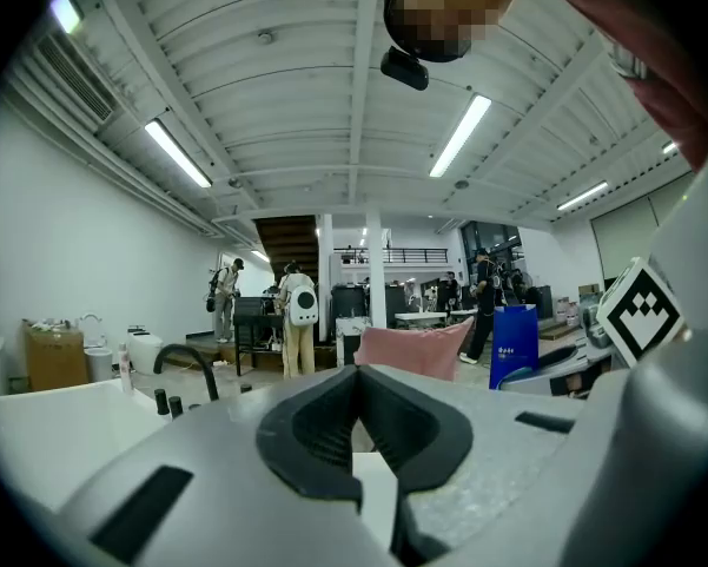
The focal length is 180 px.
Depth check: which is nearer the camera, the blue sign seen at (513,344) or point (212,251)?
the blue sign seen at (513,344)

Could you estimate how far point (191,249) is from the camera? Round it. Spell it out.
two hundred eighty-six centimetres

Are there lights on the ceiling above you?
Yes, several long lights are lit on the ceiling.

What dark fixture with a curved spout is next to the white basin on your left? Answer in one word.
Faucet

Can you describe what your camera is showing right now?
A fisheye view past black gripper jaws shows a large white room with ceiling lights, a white basin on the left, a pink cloth, a blue bag, a black-and-white marker on the right and several people in the background.

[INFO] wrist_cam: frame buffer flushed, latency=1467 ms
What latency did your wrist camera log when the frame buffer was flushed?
The logged latency was 1467 ms.

